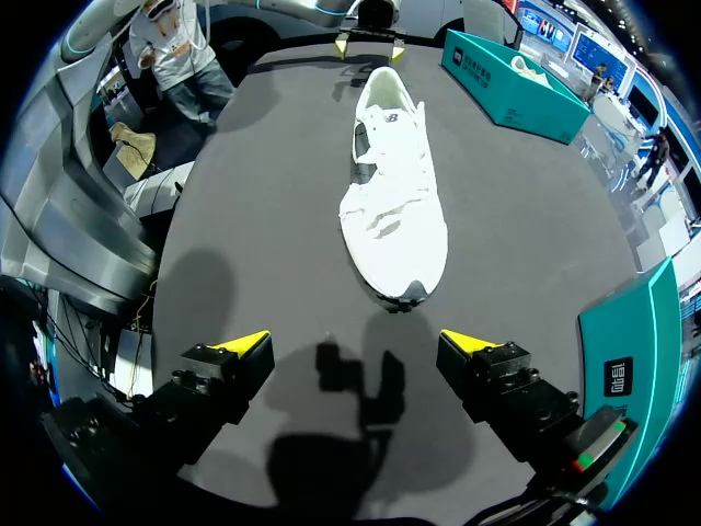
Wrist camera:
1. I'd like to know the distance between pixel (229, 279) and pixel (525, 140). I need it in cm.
60.7cm
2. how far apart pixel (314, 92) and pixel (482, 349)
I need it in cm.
54.2cm
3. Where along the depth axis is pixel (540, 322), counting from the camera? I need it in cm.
21.7cm
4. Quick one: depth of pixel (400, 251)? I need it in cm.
19.4cm
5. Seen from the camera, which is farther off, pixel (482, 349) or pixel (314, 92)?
pixel (314, 92)
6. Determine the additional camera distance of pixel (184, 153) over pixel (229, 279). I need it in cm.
115.0cm
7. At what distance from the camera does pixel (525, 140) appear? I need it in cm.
36.6cm
